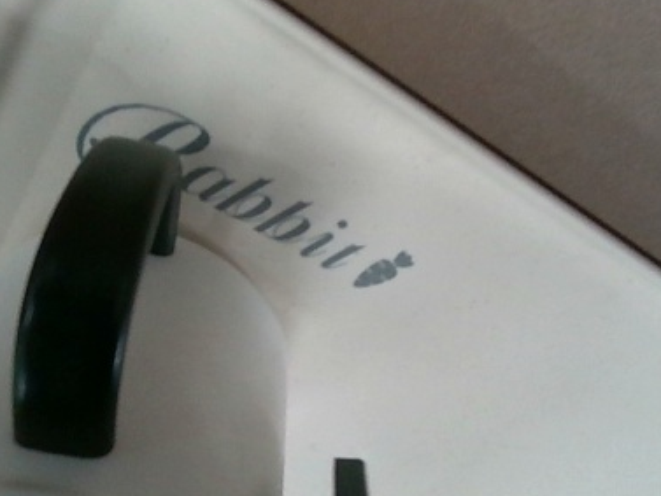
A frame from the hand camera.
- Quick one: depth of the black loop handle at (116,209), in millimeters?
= 102
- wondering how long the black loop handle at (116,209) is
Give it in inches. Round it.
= 2
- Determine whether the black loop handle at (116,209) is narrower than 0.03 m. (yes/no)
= yes
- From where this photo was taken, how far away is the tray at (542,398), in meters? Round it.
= 0.21
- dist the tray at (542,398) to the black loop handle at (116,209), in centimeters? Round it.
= 15
